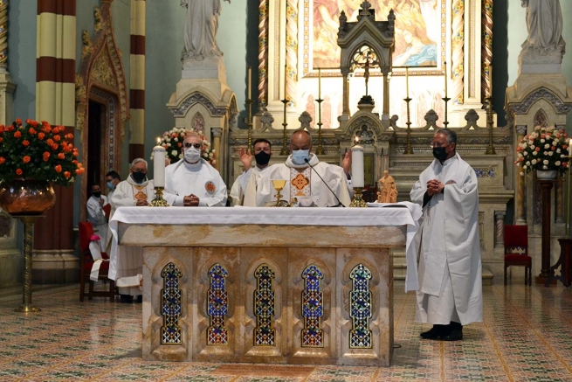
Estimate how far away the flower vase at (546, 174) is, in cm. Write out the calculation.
Endpoints: (536, 175), (557, 175)
Real span ~ 30.9 cm
Apparent span = 557 - 536 = 21 px
Focal length ~ 860 px
Distance = focal length * real span / apparent span = 860 * 30.9 / 21 = 1265.4 cm
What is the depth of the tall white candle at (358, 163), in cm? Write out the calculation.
Endpoints: (357, 145), (358, 187)
Real span ~ 31.6 cm
Apparent span = sqrt((358 - 357)**2 + (187 - 145)**2) = 42 px
Distance = focal length * real span / apparent span = 860 * 31.6 / 42 = 647.0 cm
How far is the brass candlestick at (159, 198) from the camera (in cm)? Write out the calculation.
Endpoints: (149, 205), (169, 205)
Real span ~ 15.3 cm
Apparent span = 169 - 149 = 20 px
Distance = focal length * real span / apparent span = 860 * 15.3 / 20 = 657.9 cm
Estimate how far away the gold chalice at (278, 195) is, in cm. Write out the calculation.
Endpoints: (279, 179), (281, 206)
Real span ~ 20.7 cm
Apparent span = sqrt((281 - 279)**2 + (206 - 179)**2) = 27 px
Distance = focal length * real span / apparent span = 860 * 20.7 / 27 = 659.3 cm
